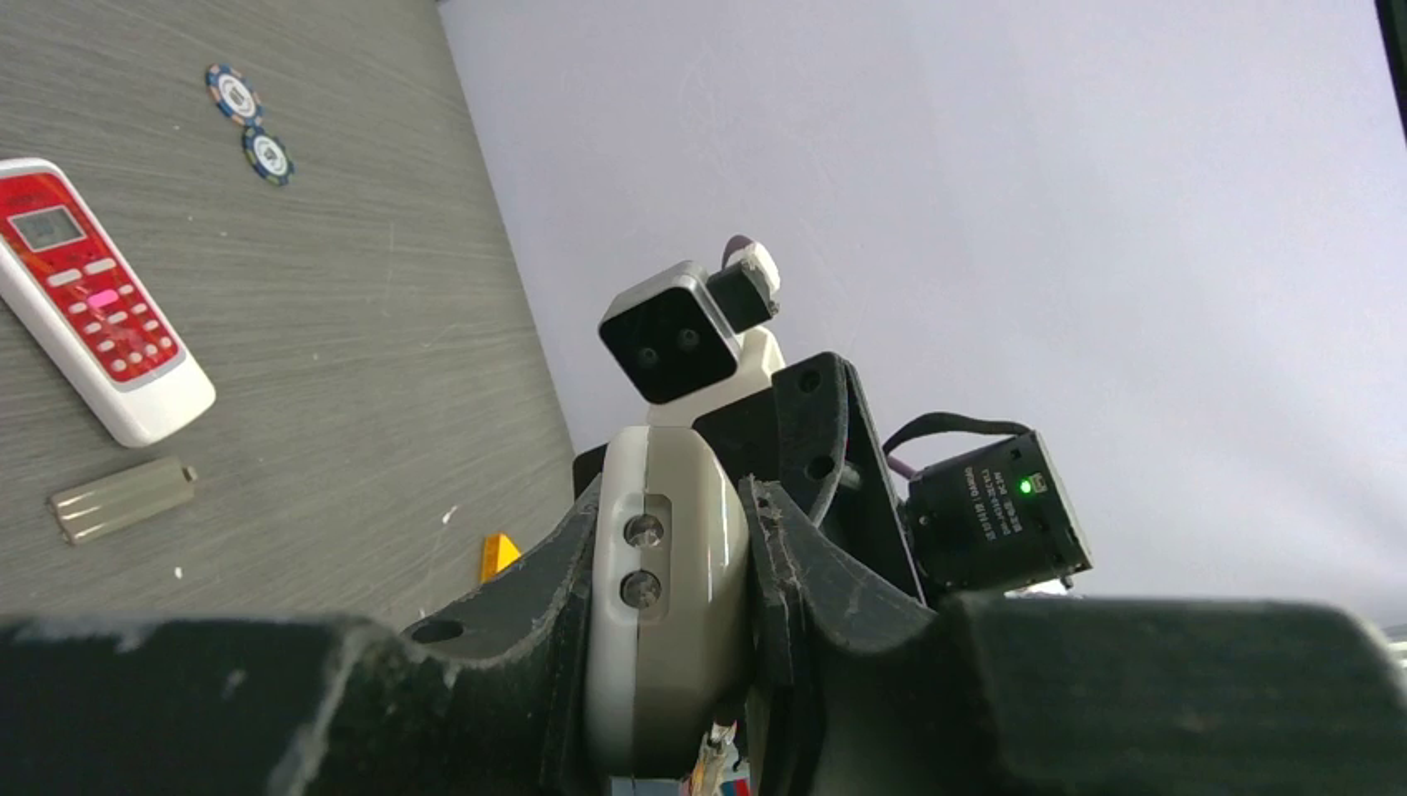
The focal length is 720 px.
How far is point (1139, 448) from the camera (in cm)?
79.2
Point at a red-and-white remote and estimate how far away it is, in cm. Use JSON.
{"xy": [75, 294], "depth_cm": 31.9}
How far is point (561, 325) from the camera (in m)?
0.87
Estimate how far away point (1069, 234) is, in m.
0.78
